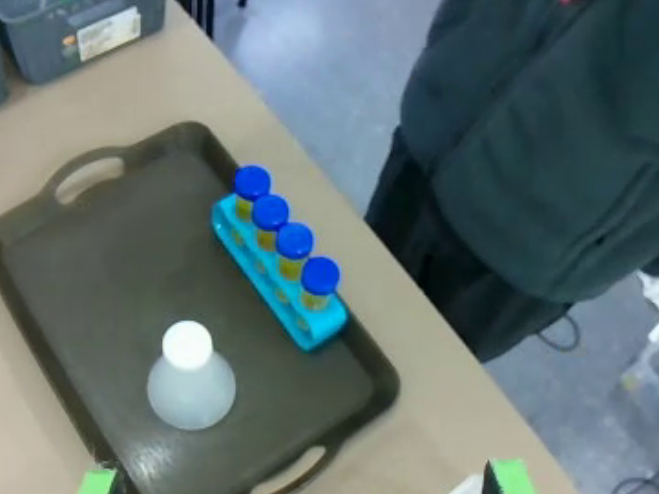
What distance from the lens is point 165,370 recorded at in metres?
0.543

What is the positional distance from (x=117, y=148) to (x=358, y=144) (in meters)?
1.287

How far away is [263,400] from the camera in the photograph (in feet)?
2.060

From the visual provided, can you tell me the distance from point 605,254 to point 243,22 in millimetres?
1709

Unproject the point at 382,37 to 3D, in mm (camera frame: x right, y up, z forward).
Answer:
(182, 708, 2159)

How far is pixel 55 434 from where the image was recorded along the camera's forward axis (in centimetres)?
58.1

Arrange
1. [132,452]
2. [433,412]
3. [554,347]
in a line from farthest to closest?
1. [554,347]
2. [433,412]
3. [132,452]

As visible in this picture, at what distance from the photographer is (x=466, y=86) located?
0.680 meters

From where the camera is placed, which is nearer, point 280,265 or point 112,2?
point 280,265

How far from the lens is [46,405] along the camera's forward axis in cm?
59.2

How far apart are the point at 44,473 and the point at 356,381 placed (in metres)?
0.320

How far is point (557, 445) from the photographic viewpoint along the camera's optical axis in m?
1.607

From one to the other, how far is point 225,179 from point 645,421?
1.480 m

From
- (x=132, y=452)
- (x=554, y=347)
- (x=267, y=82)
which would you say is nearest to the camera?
(x=132, y=452)

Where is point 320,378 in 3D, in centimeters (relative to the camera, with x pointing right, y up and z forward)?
(-0.9, -13.0, 64.8)

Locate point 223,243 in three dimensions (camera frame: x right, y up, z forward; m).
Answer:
(-0.111, 0.004, 0.695)

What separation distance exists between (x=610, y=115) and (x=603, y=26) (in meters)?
0.079

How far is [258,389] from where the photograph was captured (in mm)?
632

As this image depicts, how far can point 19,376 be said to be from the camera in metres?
0.600

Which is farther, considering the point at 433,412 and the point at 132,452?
the point at 433,412

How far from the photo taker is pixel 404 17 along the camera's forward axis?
2.227m

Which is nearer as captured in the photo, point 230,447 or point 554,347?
point 230,447

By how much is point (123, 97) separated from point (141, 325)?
29.8cm
